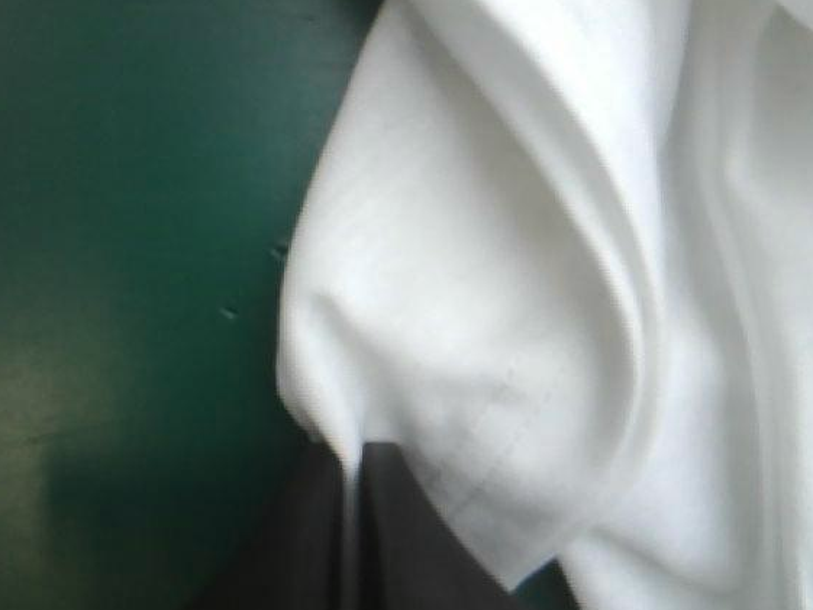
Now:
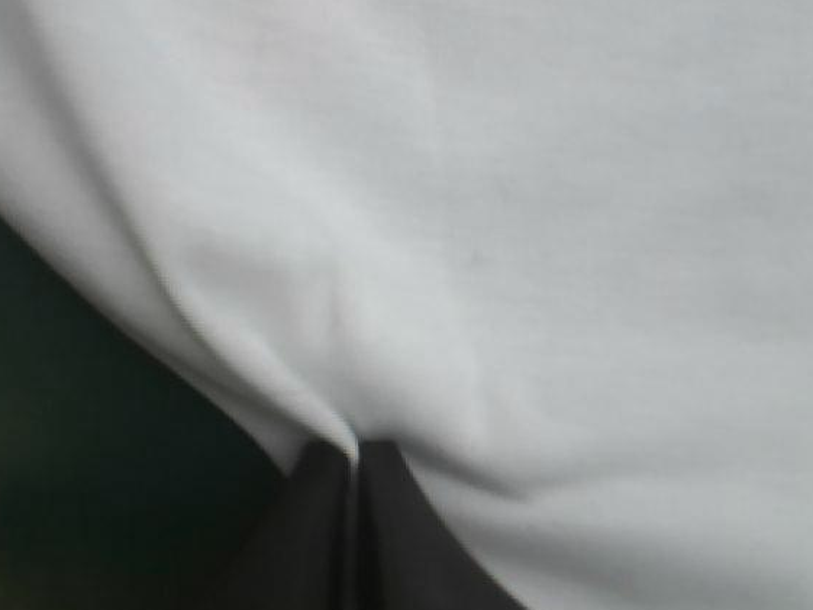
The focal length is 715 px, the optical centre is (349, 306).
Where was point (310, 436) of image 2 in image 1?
moved
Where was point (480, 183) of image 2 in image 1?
out of view
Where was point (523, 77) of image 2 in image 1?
out of view
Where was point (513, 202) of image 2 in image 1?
out of view
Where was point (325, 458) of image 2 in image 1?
on the gripper
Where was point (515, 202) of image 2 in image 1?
out of view
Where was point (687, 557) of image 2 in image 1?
out of view
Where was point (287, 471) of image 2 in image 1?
on the gripper
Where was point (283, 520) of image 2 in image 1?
on the gripper
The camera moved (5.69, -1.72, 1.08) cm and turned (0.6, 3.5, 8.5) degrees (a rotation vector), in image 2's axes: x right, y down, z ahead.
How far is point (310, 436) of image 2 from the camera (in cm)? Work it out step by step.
In image 1: it moved, so can't triangulate
Estimated depth ~ 11.4 cm
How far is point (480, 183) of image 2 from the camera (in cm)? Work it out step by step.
In image 1: out of view, so can't triangulate
Estimated depth ~ 11.6 cm
